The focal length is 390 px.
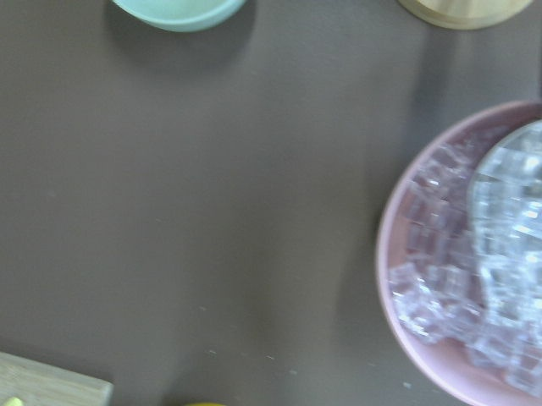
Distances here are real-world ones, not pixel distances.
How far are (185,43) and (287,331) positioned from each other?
269mm

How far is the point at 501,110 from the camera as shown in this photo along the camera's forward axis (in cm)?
23.5

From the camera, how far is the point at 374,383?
339 mm

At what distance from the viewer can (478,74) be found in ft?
1.093

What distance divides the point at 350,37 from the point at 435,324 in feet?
0.795

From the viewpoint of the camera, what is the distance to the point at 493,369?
276 millimetres

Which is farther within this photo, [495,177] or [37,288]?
[37,288]

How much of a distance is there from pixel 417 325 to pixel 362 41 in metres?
0.235

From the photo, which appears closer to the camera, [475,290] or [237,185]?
[475,290]

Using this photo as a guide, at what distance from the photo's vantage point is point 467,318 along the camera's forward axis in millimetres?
276

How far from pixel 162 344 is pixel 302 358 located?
0.125 meters

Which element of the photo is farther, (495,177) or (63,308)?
(63,308)

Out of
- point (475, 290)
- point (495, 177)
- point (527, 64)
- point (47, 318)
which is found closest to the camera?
point (495, 177)

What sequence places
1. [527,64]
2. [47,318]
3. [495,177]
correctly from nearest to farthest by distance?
[495,177], [527,64], [47,318]

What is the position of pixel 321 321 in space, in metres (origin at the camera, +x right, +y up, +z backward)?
(0.043, -0.105, -0.341)

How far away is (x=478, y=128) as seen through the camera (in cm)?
25.3

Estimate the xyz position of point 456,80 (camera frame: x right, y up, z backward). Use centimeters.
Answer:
(15.7, 10.3, -33.4)

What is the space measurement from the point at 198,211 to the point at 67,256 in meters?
0.126

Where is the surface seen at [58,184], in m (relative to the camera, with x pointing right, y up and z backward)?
(-0.193, 0.015, -0.352)

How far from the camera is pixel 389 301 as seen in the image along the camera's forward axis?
0.247m

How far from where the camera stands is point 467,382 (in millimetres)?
261

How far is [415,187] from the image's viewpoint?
29.0 cm

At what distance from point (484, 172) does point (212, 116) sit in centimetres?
21.8
